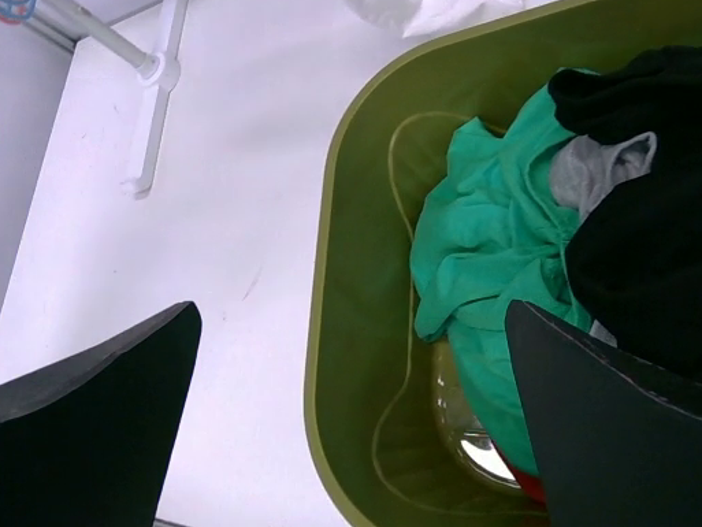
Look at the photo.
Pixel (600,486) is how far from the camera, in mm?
94 millimeters
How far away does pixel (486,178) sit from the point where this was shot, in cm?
31.9 centimeters
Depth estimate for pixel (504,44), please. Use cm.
30.3 centimeters
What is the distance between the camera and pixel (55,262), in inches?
30.3 inches
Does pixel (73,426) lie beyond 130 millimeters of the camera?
no
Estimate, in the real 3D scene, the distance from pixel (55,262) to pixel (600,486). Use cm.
82.5 centimeters
